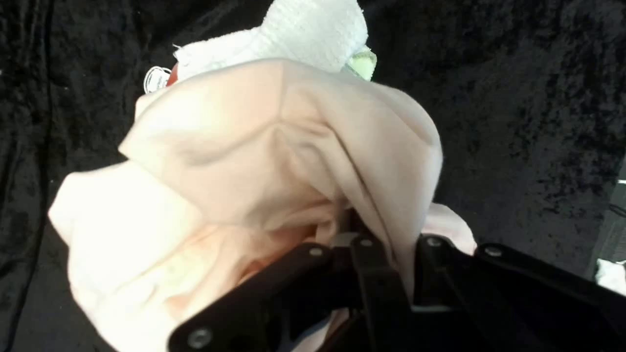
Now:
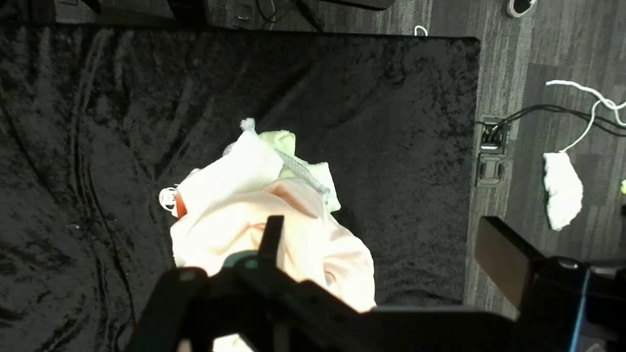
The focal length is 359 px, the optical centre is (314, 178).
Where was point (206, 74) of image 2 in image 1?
out of view
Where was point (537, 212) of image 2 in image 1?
hidden
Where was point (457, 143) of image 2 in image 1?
[599, 161]
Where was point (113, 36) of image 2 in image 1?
out of view
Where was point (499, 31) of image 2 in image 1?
hidden
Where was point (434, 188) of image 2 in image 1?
[547, 217]
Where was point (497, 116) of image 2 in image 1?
hidden
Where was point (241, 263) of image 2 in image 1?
on the gripper
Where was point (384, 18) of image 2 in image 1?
hidden
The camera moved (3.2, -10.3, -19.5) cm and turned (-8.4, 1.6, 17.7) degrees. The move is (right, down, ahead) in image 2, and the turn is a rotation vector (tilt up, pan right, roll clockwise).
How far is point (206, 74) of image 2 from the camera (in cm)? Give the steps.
Same point in image 1: out of view, so can't triangulate
Depth ~ 46.1 cm
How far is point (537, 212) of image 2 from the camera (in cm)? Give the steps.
Same point in image 1: hidden, so can't triangulate
Depth ~ 176.3 cm
